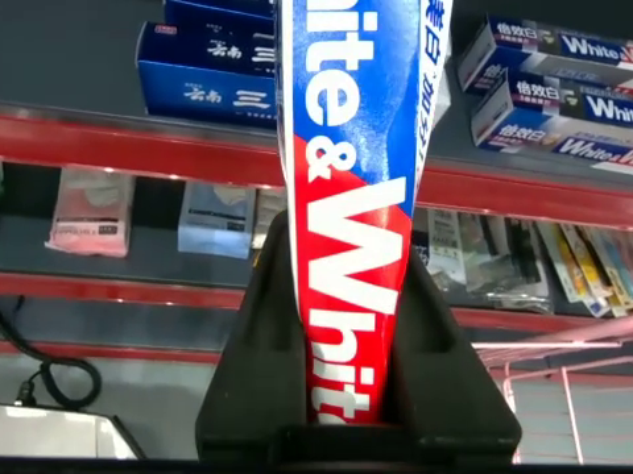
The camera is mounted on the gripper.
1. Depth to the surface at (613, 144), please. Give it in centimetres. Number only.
36.9
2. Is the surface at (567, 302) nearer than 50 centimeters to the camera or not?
No.
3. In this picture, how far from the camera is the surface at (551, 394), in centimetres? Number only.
128.7
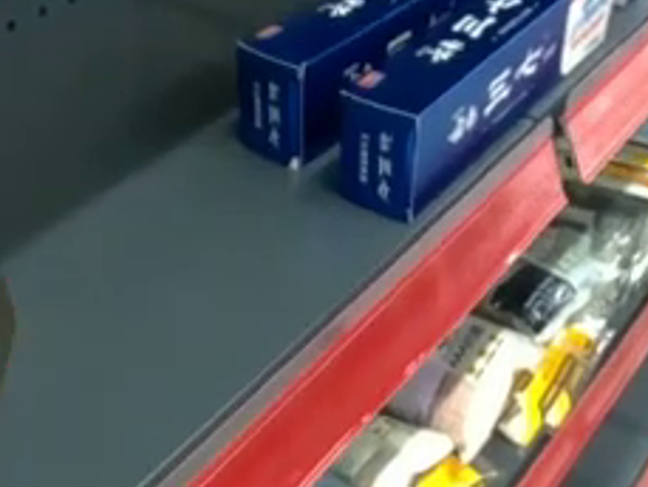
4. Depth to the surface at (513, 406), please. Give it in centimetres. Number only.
85.9
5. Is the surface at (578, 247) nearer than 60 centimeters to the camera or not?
No.
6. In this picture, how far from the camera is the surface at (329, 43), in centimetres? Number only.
44.1
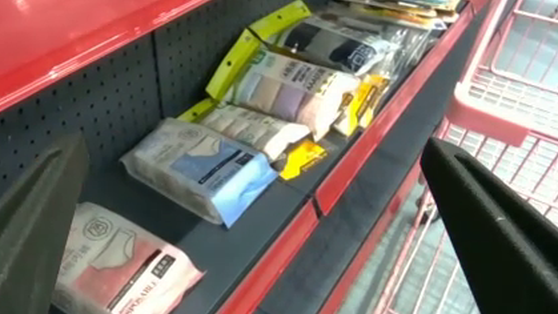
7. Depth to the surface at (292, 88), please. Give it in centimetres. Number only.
74.8
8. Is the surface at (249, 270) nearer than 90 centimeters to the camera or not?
Yes.
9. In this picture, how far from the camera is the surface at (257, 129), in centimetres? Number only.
68.9
